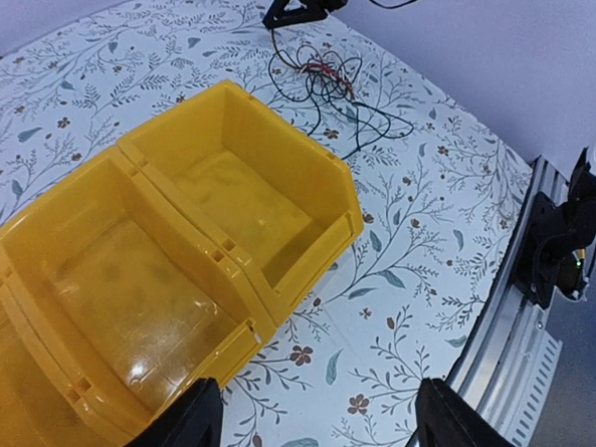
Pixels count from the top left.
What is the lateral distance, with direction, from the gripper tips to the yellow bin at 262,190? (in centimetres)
Centering the tool tip on the yellow bin at 262,190 calls for a sideways translation of 5.5 cm left.
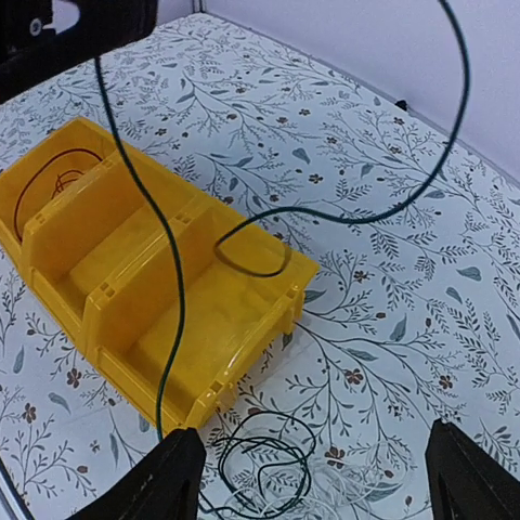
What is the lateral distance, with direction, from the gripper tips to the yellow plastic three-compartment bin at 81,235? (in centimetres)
Centering the tool tip on the yellow plastic three-compartment bin at 81,235 calls for a sideways translation of 23.6 cm left.
